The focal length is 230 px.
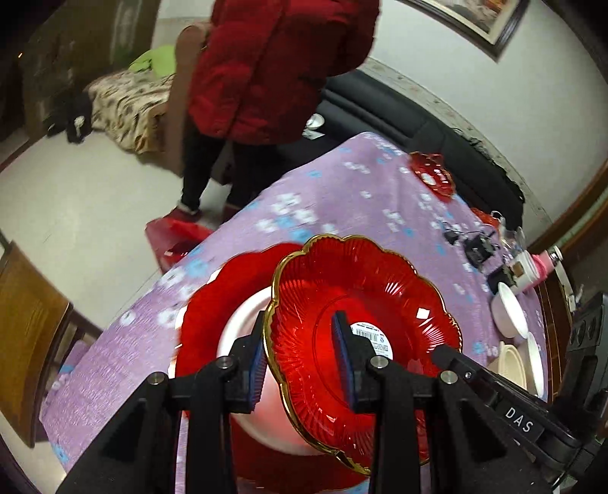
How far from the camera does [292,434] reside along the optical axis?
4.87 inches

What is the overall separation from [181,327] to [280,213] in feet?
0.579

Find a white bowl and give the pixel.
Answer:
(509,311)

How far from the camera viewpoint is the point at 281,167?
1074 mm

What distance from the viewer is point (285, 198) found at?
11.55 inches

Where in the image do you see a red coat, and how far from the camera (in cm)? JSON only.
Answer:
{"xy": [273, 69], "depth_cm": 45.2}

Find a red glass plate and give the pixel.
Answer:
(380, 288)

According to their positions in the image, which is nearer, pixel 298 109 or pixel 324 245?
pixel 324 245

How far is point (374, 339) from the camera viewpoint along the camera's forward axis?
0.156m

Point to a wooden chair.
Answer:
(27, 323)

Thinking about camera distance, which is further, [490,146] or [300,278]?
[490,146]

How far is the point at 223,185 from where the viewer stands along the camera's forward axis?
1.339 meters

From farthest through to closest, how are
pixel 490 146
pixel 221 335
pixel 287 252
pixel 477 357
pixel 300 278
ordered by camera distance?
pixel 490 146, pixel 477 357, pixel 287 252, pixel 221 335, pixel 300 278

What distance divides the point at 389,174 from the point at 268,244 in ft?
1.193

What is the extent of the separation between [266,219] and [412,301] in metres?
0.177

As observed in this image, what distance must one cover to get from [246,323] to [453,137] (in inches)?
63.28

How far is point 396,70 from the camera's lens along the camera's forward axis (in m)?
1.127

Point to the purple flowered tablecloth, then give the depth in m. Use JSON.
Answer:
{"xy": [341, 197], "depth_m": 0.340}

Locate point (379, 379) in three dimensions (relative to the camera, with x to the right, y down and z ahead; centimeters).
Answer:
(2.7, 4.4, 7.1)

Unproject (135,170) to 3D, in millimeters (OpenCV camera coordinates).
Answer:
(-1094, -555, 1152)

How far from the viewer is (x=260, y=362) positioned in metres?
0.087

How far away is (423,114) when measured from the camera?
112.6cm
